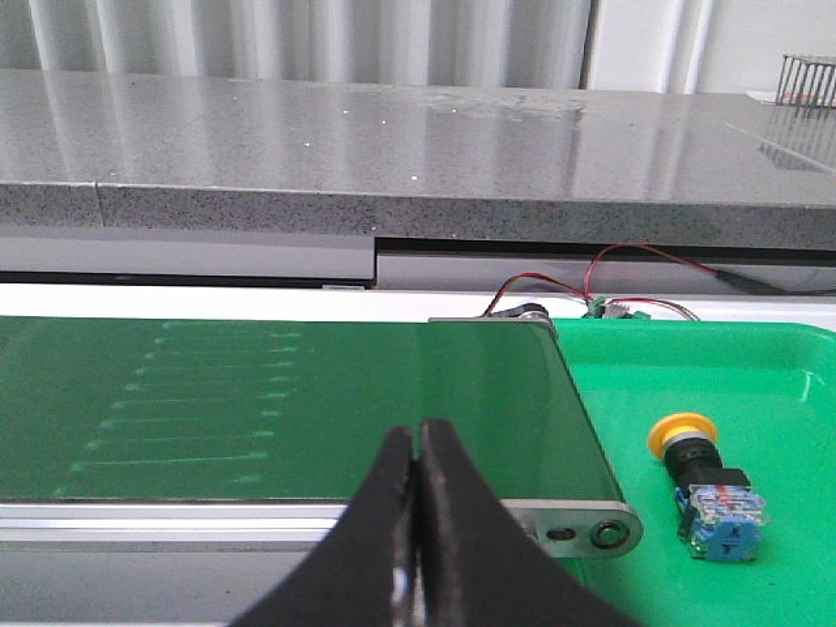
Query: how far is the hand from the button at column 706, row 483 at the finger tips
Answer in millimetres. Use a full sentence.
Result: The distance from the fingertips to the button at column 706, row 483 is 265 mm.
Query: On which side, left or right, of the fingers is the green tray at column 784, row 379? Use a full sentence.
Result: Horizontally, the green tray at column 784, row 379 is offset from the gripper to the right.
Query: How much more must the gripper move forward for its fingers to be level with the green belt at column 301, row 405? Answer in millimetres. Use a full sentence.
Result: The approach depth from the fingertips to the green belt at column 301, row 405 is about 180 mm.
Query: How far is the green belt at column 301, row 405 displaced sideways from the gripper fingers? Answer in millimetres. Use a full sentence.
Result: Taken left-right from the claw, the green belt at column 301, row 405 is located 60 mm left.
Query: Depth reading at the green tray at column 784, row 379? Answer in millimetres. Use a full sentence.
Result: The depth at the green tray at column 784, row 379 is 466 mm.
